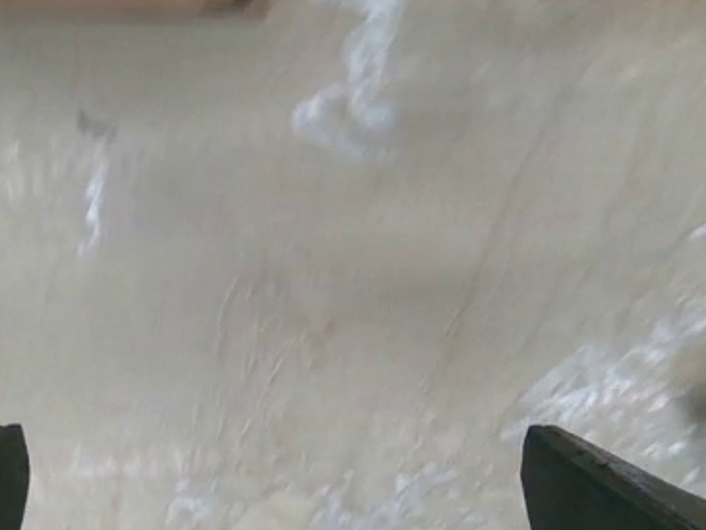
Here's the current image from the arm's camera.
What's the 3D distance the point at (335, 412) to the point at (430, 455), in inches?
1.3in or so.
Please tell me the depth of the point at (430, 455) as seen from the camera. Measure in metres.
Looks like 0.260m.
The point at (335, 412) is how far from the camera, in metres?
Roughly 0.261m from the viewpoint.
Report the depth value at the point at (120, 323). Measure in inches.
It's 10.3in away.
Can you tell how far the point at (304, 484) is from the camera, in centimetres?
I'd estimate 26.5cm.
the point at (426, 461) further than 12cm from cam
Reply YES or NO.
YES
